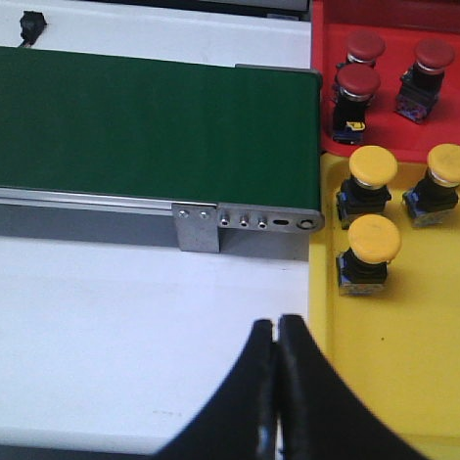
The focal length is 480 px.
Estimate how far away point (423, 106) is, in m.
0.48
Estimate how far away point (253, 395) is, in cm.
7.9
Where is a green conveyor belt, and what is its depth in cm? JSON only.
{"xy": [59, 121], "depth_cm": 38.5}
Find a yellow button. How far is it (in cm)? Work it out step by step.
Position in the image: (374, 239)
Edges: (348, 239), (400, 239)
Span in the image = 400 - 348 = 52 px
Physical span ≈ 3.6 cm
Depth = focal length · physical span / span in the image = 480 · 3.6 / 52 = 33.2 cm
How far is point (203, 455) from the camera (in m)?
0.06
